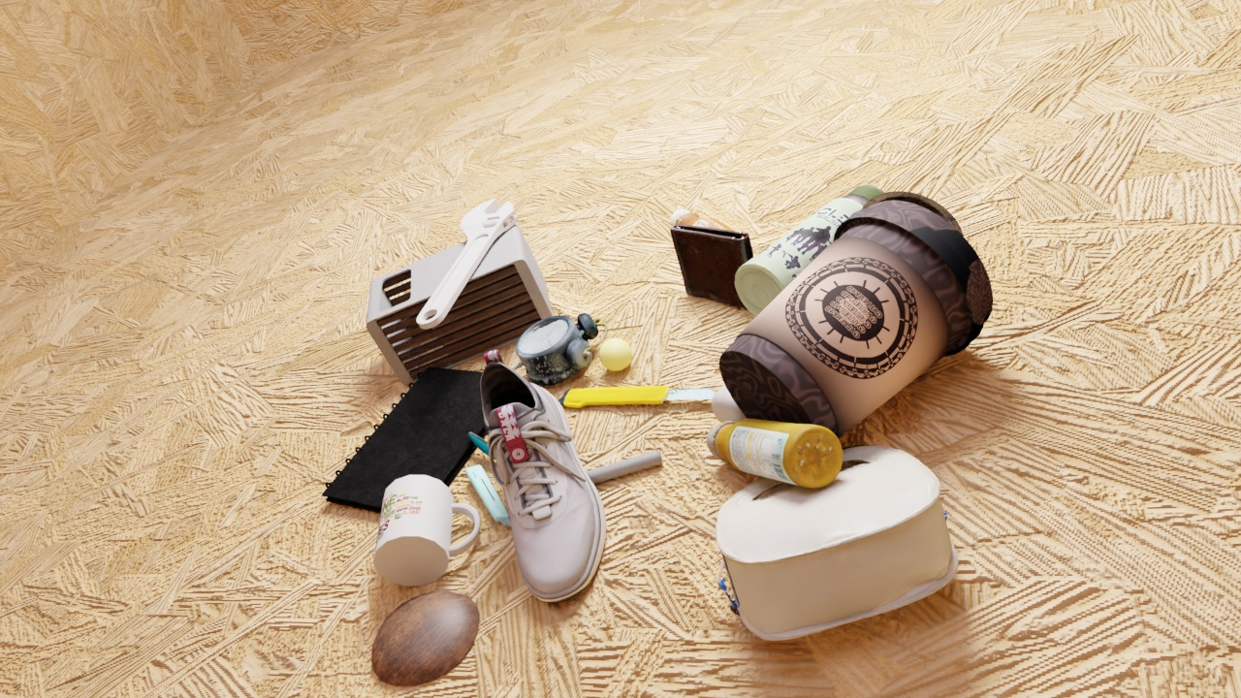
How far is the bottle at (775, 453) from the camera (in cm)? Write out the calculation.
Opposite edges: (708, 446), (843, 458)
Actual size ≈ 12.5 cm
Size in the image = √((843 − 708)² + (458 − 446)²) = 136 px
Focal length ≈ 890 px
Depth = focal length × actual size ÷ size in the image = 890 × 12.5 ÷ 136 = 81.8 cm
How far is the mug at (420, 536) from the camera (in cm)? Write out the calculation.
Opposite edges: (423, 474), (423, 585)
Actual size ≈ 11.7 cm
Size in the image = 585 − 474 = 111 px
Depth = focal length × actual size ÷ size in the image = 890 × 11.7 ÷ 111 = 93.8 cm
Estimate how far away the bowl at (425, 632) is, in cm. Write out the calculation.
Opposite edges: (374, 639), (475, 639)
Actual size ≈ 9.7 cm
Size in the image = 475 − 374 = 101 px
Depth = focal length × actual size ÷ size in the image = 890 × 9.7 ÷ 101 = 85.5 cm
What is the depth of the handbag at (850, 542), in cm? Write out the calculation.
Opposite edges: (724, 577), (945, 513)
Actual size ≈ 19.6 cm
Size in the image = √((945 − 724)² + (577 − 513)²) = 230 px
Depth = focal length × actual size ÷ size in the image = 890 × 19.6 ÷ 230 = 75.8 cm
